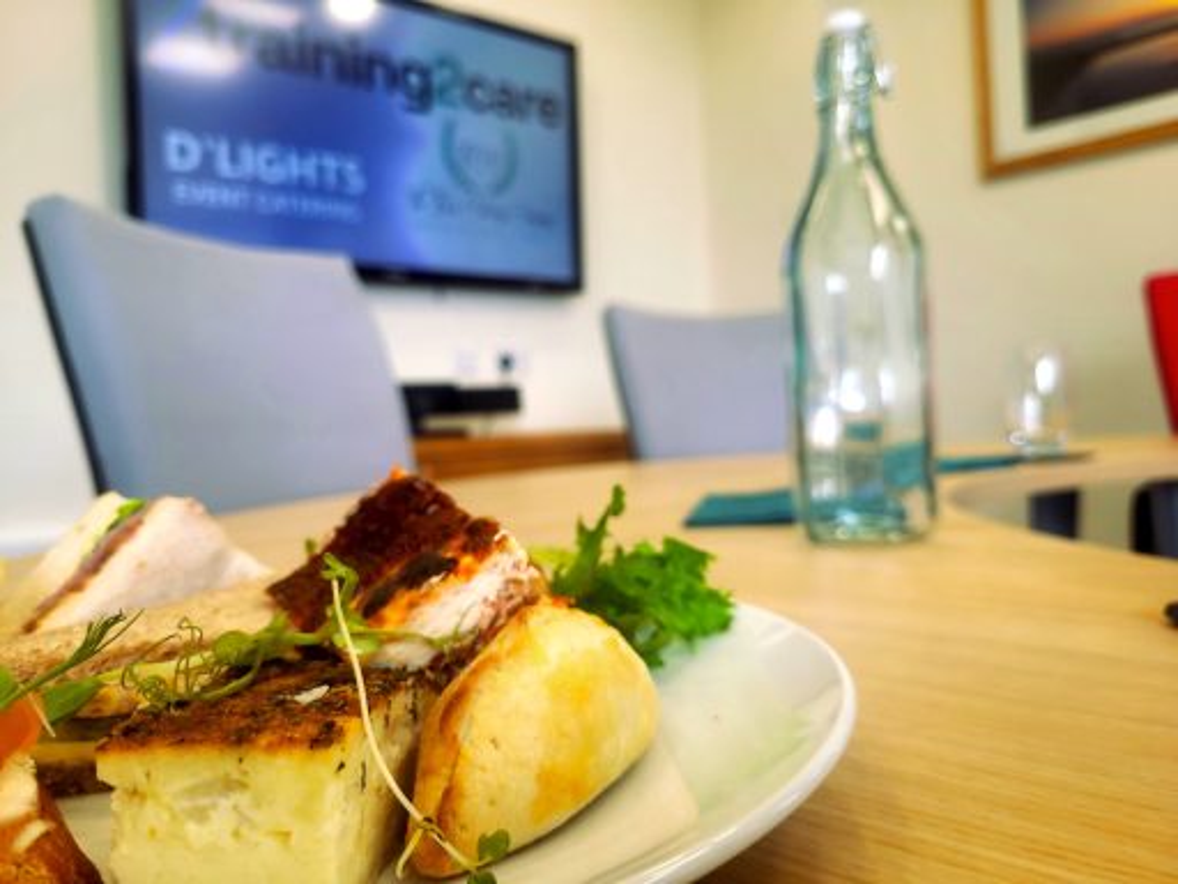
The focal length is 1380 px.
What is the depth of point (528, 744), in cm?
44.2
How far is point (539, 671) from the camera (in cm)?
45.3
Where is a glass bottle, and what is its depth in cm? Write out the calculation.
Position in the image: (859, 318)
Edges: (845, 10), (868, 539)
Apparent size = √((868 − 845)² + (539 − 10)²) = 529 px
True size ≈ 30.0 cm
Depth = focal length × true size ÷ apparent size = 1380 × 30.0 ÷ 529 = 78.3 cm
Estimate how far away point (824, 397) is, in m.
0.789
